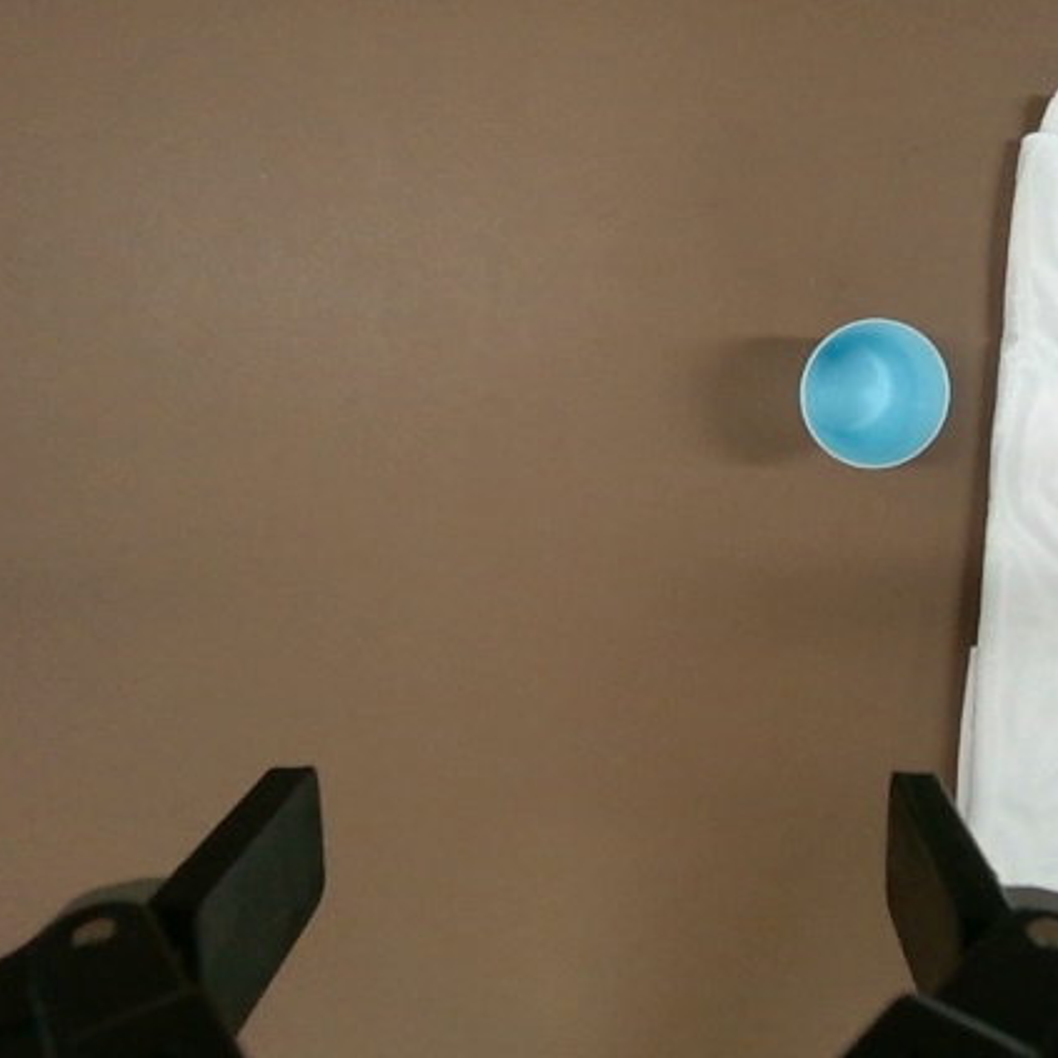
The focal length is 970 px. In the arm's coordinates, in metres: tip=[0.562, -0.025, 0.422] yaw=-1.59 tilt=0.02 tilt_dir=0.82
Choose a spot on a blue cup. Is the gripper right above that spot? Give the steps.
Blue cup: pixel (876, 388)
Going straight down, the gripper lands at: (658, 516)
Error right in the image ≈ 0.131 m
Error up in the image ≈ 0.076 m
Image right, in the arm's axes = (cos(yaw), sin(yaw)) = (cos(-1.59), sin(-1.59)) = (-0.019, -1.000)
Image up, in the arm's axes = (-sin(yaw), cos(yaw)) = (1.000, -0.019)
Move = error right · image right + error up · image up = 0.131 · (-0.019, -1.000) + 0.076 · (1.000, -0.019) = (0.074, -0.132) m
Target = tip + move = (0.562, -0.025) + (0.074, -0.132) = (0.636, -0.157) m
Distance to move = √(0.074² + (-0.132)²) = 0.151 m
Lined up (within 0.02 m)? 0.151 ≥ 0.02, so no
